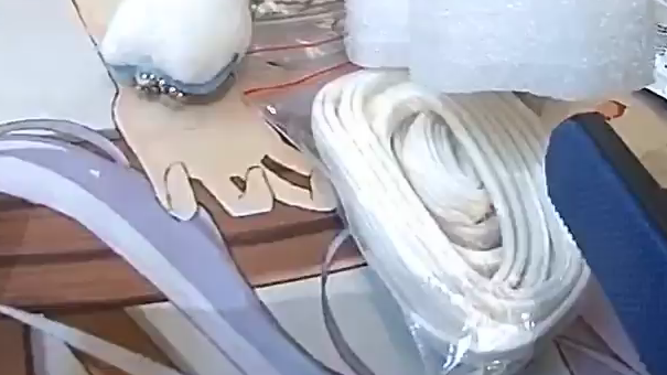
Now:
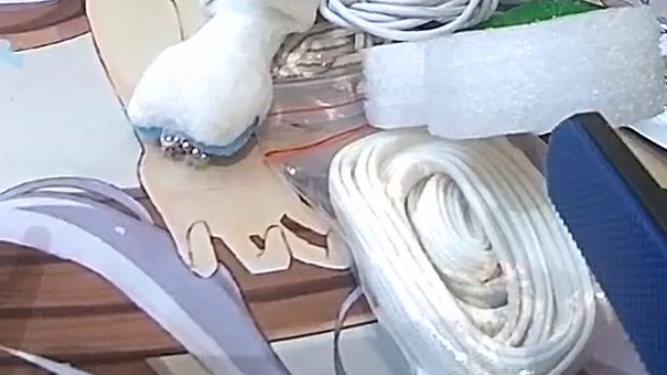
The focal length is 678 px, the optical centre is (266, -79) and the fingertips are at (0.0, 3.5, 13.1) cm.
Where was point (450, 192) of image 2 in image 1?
[438, 129]
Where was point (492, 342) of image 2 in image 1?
[489, 284]
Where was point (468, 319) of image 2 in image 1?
[463, 261]
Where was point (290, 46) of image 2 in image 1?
out of view
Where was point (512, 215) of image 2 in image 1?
[504, 154]
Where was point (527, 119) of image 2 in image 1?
[513, 77]
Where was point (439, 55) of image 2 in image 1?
[423, 2]
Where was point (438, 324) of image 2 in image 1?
[432, 267]
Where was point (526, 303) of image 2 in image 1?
[522, 242]
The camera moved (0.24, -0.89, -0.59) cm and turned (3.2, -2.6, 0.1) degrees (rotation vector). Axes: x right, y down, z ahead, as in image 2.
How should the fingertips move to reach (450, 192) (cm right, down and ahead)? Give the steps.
Match in image 1: (438, 129)
Lens distortion: too large to triangulate
Estimated depth ~ 15.5 cm
Right of the camera ~ 4.6 cm
Down from the camera ~ 6.7 cm
Offset = (right, down, depth) - fingertips = (4.6, 6.7, 15.5) - (0.0, 3.5, 13.1) = (4.6, 3.2, 2.4) cm
Between the fingers? no
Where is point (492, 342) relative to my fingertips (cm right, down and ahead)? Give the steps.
Match in image 1: (489, 284)
Lens distortion: too large to triangulate
Estimated depth ~ 11.1 cm
Right of the camera ~ 4.5 cm
Down from the camera ~ 8.4 cm
Offset = (right, down, depth) - fingertips = (4.5, 8.4, 11.1) - (0.0, 3.5, 13.1) = (4.5, 4.9, -2.0) cm
Between the fingers? no
